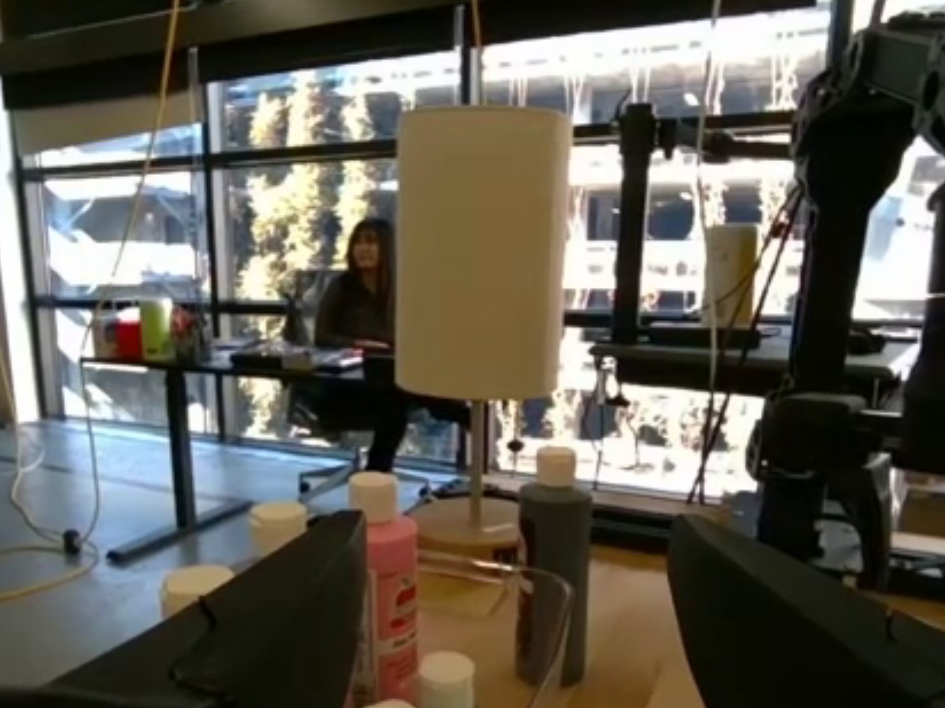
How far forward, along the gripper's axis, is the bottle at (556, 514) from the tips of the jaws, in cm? 33.8 cm
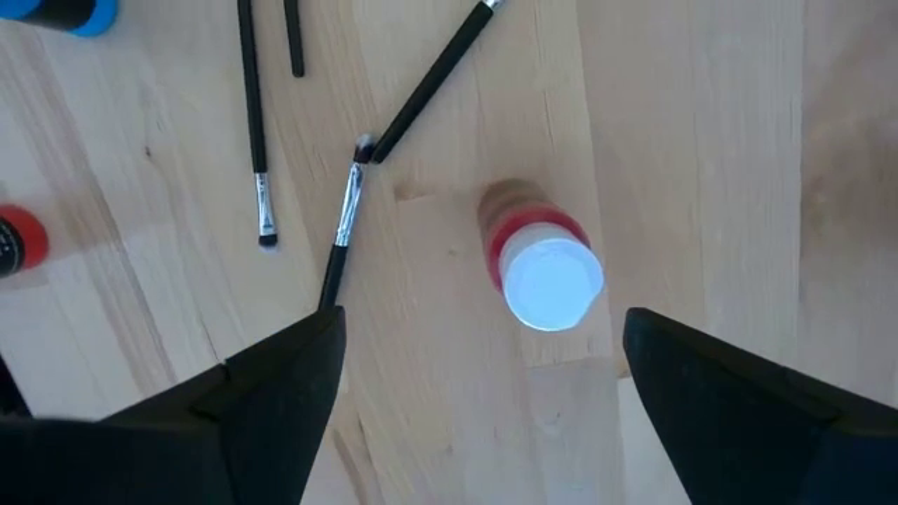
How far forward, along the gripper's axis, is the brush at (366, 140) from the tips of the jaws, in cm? 11.7 cm
